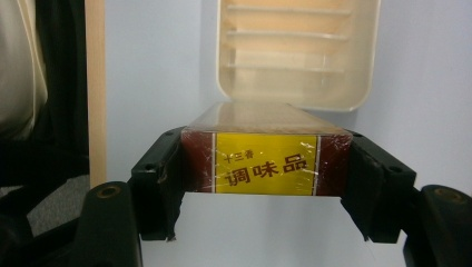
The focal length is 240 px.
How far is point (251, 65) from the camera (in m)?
0.297
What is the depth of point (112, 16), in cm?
29.3
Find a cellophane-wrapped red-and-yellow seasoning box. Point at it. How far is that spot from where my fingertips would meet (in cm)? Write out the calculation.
Where the fingertips would meet: at (254, 147), depth ≈ 11.2 cm
Cellophane-wrapped red-and-yellow seasoning box: at (263, 148), depth ≈ 7.6 cm
Ahead = object depth − fingertip depth = 7.6 − 11.2 = -3.6 cm
Right of the fingertips ≈ 0.0 cm
Down from the fingertips ≈ -0.2 cm
Total distance = √(ahead² + right² + down²) = √((-3.6)² + 0.0² + (-0.2)²) = 3.6 cm
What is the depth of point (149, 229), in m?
0.072
